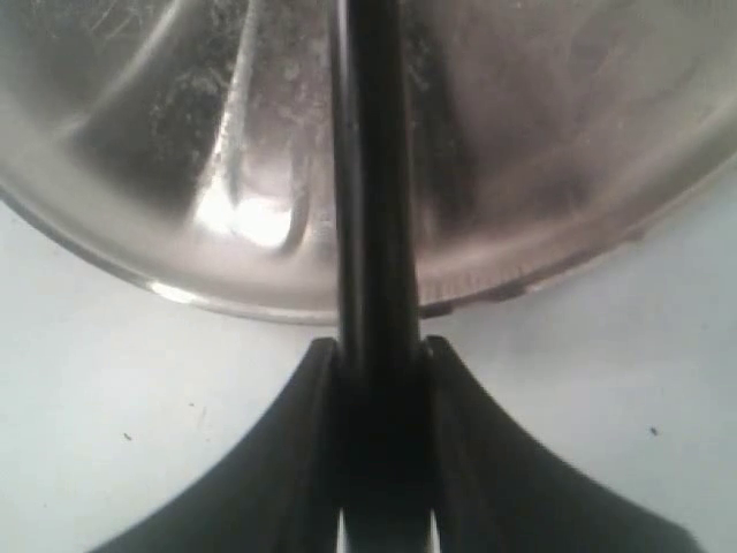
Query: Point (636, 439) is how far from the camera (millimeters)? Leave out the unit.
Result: 137
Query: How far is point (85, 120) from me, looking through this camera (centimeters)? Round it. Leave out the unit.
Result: 16
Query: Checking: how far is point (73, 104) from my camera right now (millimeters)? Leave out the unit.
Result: 158
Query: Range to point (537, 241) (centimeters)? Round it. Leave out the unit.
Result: 13
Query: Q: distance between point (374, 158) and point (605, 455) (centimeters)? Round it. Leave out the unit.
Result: 9
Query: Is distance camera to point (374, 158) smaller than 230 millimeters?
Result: yes
